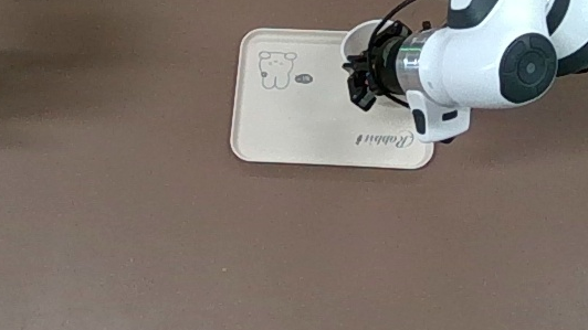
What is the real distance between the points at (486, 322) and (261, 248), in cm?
33.3
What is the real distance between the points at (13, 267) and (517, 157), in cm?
75.7
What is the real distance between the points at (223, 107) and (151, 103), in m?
0.113
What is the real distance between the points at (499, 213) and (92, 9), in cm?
72.2
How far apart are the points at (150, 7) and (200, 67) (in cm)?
13.8
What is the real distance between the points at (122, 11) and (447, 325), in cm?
70.2
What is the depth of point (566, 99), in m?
1.129
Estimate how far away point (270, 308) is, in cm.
102.2
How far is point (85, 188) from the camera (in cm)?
108.9
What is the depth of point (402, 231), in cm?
105.8
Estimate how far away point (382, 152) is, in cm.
110.1
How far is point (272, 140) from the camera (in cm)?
111.0
